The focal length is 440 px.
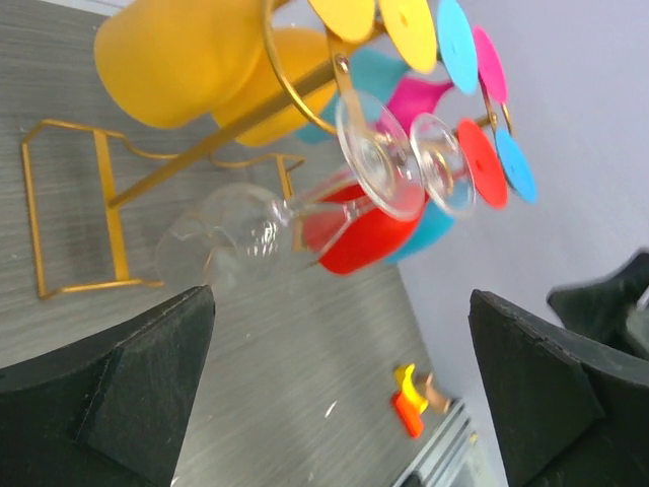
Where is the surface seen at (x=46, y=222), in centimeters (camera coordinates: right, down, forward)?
(-25.7, -1.9, 41.7)

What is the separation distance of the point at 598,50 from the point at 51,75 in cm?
68.8

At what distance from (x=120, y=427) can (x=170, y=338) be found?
0.094ft

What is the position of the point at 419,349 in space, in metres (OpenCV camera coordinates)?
(0.177, 0.197, 0.804)

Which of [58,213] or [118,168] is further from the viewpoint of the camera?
[118,168]

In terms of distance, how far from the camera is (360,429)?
2.078 feet

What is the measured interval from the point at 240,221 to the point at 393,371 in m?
0.535

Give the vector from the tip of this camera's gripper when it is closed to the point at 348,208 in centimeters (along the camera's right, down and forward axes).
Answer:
(1.3, -4.5, 17.7)

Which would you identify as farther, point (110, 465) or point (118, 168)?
point (118, 168)

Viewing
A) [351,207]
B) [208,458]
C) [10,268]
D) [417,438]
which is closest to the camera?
[351,207]

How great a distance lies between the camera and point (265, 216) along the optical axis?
271 millimetres

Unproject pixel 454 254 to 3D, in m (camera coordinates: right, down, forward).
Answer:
(0.236, 0.019, 0.778)

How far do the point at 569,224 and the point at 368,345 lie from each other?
367 millimetres

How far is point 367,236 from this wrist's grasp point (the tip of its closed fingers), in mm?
236

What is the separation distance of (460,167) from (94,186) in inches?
14.44

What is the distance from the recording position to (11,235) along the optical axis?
15.50 inches

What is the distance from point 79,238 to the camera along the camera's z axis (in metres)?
0.433

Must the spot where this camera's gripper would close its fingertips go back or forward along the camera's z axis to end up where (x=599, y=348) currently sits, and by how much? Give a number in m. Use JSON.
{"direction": "back", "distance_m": 0.059}

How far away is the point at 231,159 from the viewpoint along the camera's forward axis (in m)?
0.603

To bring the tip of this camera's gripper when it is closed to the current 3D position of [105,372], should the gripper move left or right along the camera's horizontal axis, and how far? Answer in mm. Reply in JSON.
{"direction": "left", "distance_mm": 47}

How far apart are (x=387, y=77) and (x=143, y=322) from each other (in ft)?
1.073

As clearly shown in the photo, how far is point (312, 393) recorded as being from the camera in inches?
23.18

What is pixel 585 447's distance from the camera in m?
0.076

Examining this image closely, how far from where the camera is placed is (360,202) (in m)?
0.323

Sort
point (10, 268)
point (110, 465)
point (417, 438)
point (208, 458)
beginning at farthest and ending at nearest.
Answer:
point (417, 438)
point (208, 458)
point (10, 268)
point (110, 465)

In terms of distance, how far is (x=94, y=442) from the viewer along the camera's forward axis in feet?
0.271

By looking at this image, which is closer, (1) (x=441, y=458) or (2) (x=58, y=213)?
(2) (x=58, y=213)
